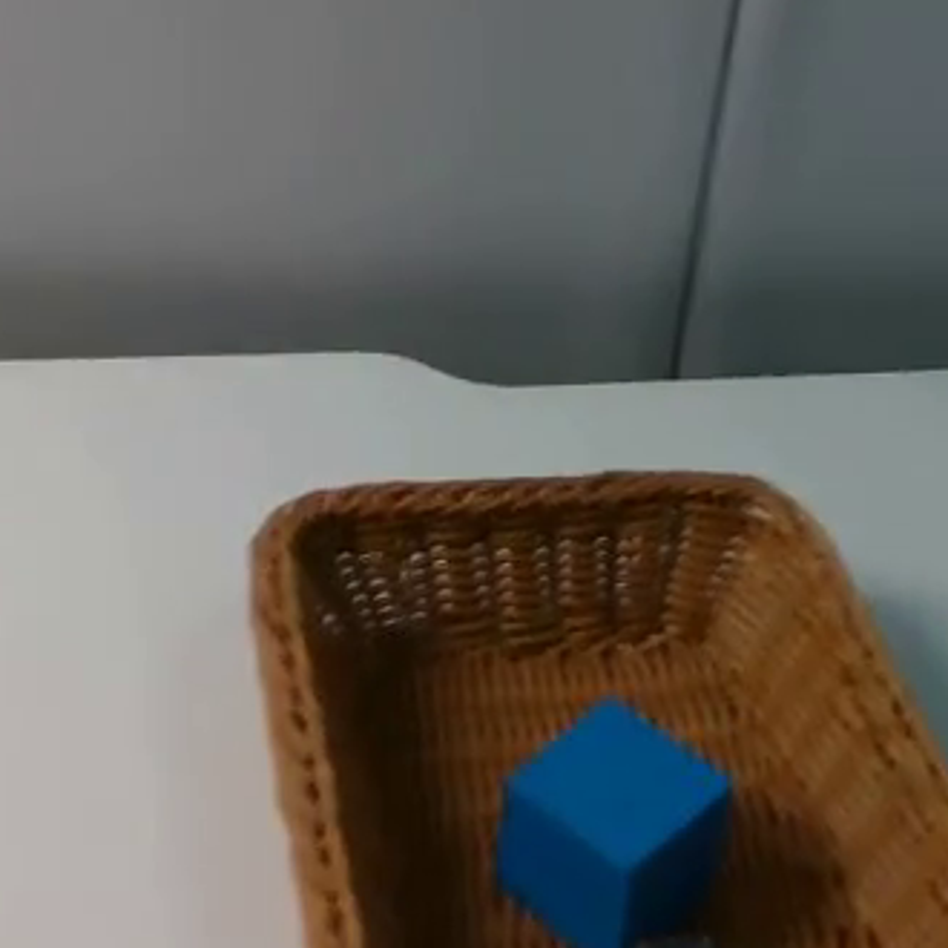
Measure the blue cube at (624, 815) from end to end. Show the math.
Actual span ~ 6.7 cm
Edges: (548, 922), (677, 742)
Span in the image = sqrt((677 - 548)**2 + (922 - 742)**2) = 221 px
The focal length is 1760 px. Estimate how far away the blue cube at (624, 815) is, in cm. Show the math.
Depth = focal length * actual span / span in the image = 1760 * 6.7 / 221 = 53.4 cm
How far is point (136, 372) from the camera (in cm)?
75.3
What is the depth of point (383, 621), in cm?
62.3
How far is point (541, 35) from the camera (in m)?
0.748
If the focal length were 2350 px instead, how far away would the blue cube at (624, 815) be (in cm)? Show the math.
Depth = focal length * actual span / span in the image = 2350 * 6.7 / 221 = 71.2 cm
